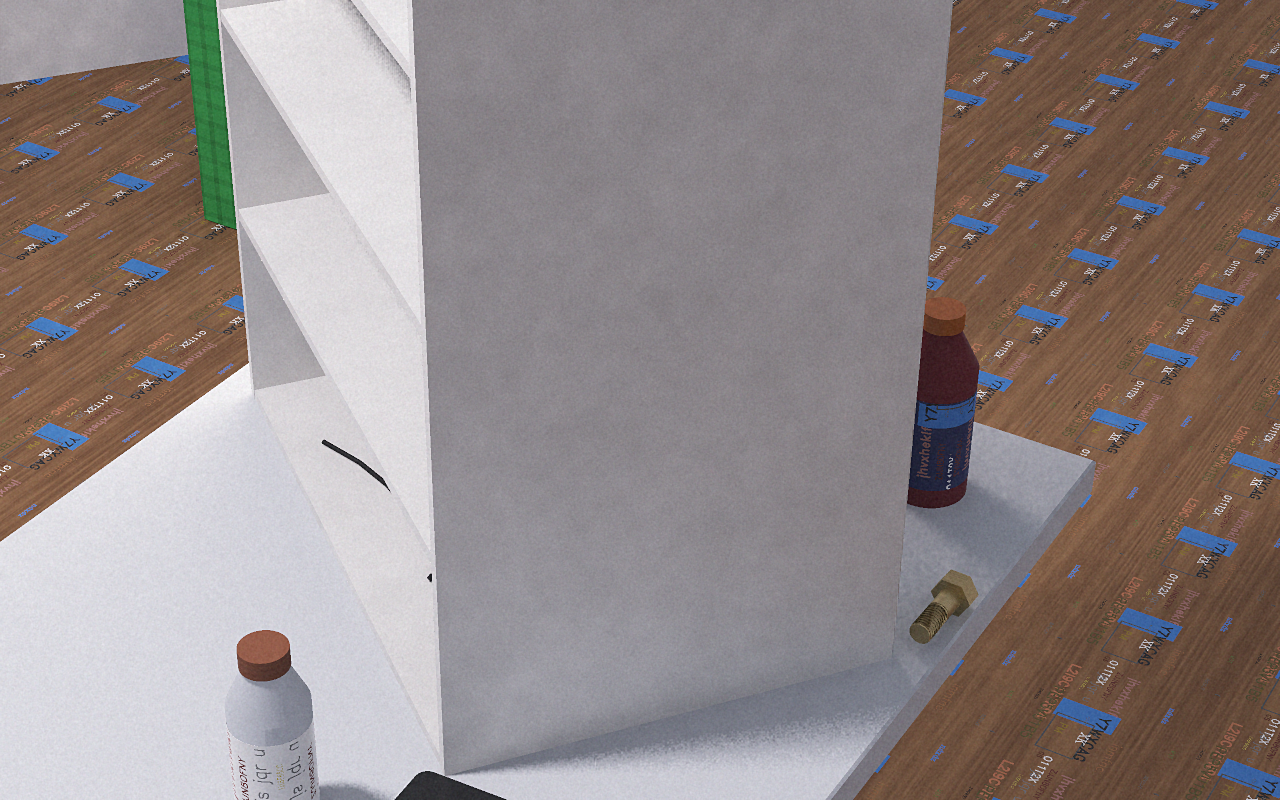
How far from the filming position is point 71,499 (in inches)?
66.85

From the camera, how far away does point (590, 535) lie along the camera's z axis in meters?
1.410

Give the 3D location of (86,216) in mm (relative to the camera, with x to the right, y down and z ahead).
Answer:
(-757, -251, 3297)

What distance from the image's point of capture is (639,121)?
1273 millimetres

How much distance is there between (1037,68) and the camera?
3.726 metres

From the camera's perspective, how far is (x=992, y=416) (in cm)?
291.6

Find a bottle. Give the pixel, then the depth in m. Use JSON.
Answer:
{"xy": [943, 408], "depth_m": 1.656}

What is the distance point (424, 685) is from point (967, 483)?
441 millimetres

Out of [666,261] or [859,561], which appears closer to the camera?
[666,261]

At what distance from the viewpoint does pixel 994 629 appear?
257.4 cm

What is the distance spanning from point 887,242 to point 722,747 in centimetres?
33.6

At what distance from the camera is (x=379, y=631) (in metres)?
1.567

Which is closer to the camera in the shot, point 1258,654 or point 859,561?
point 859,561

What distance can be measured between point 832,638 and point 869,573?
2.01 inches

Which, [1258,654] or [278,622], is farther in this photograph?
[1258,654]

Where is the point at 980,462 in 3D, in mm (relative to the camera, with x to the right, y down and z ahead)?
(247, 45, 1751)

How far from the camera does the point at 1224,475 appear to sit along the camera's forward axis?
110.98 inches

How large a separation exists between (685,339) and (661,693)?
0.845ft
